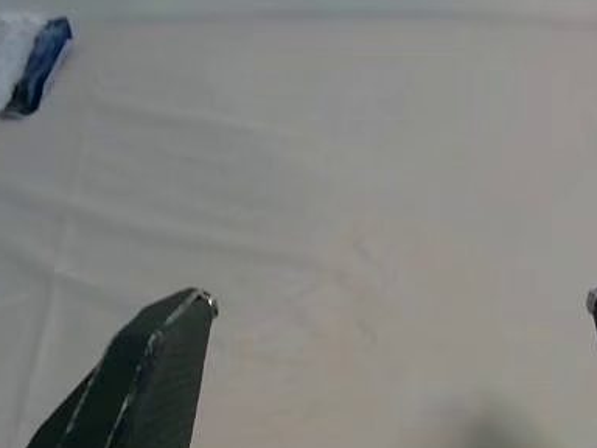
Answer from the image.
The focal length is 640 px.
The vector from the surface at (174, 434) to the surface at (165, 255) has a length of forty-three centimetres.
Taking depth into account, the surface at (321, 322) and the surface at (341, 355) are three centimetres apart.
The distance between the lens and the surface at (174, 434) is nine centimetres.
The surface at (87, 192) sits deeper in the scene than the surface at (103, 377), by fifty-one centimetres.
